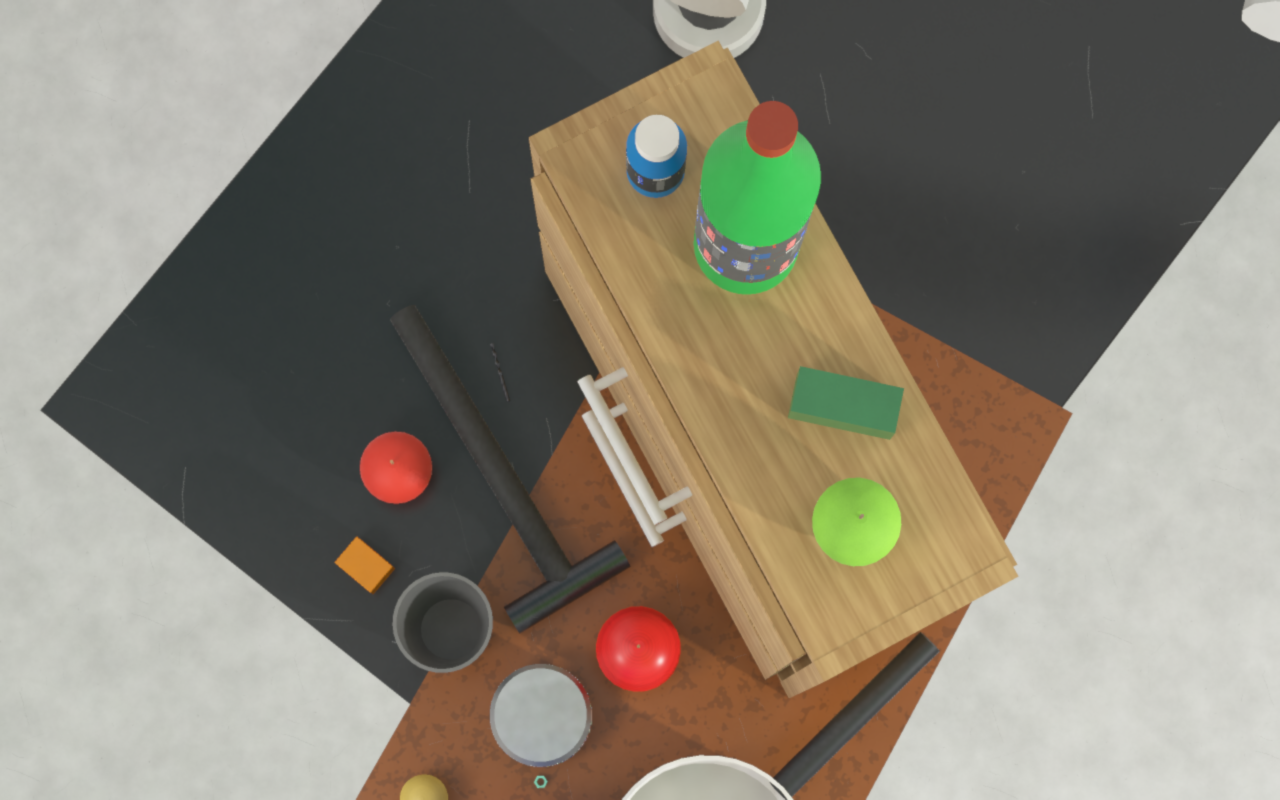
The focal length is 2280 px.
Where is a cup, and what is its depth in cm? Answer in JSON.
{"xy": [442, 622], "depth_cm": 193.9}
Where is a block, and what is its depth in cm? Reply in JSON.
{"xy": [364, 565], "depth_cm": 193.0}
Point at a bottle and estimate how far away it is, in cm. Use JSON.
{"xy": [656, 156], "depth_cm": 156.2}
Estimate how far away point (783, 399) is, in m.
1.62
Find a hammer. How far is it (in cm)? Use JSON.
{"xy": [507, 487], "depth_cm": 193.7}
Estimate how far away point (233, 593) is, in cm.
286.3
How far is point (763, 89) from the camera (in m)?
2.02
